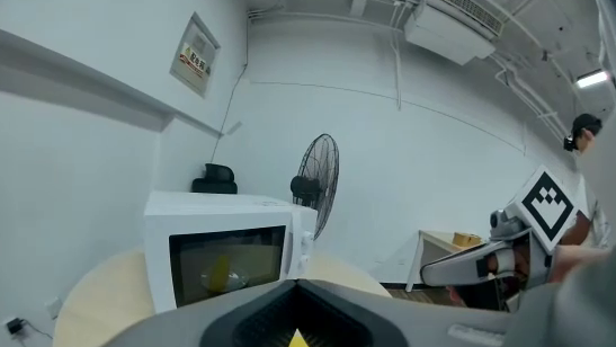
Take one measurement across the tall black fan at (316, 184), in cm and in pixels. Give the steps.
True size ≈ 33.9 cm
Edge pixels: (293, 178), (335, 189)
Apparent size = √((335 − 293)² + (189 − 178)²) = 43 px
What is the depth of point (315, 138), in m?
1.654
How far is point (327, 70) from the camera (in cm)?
158.7
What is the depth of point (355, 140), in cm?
162.3
